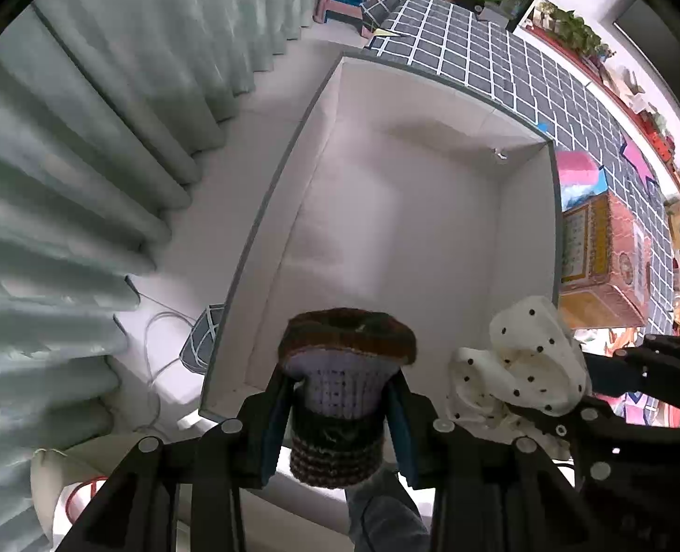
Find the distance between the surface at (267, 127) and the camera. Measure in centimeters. 89.0cm
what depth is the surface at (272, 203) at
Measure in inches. 6.3in
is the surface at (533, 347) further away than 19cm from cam nope
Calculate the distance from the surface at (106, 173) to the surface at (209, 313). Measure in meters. 0.522m
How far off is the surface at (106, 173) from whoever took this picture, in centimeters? 47.0cm
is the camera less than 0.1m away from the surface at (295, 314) nope
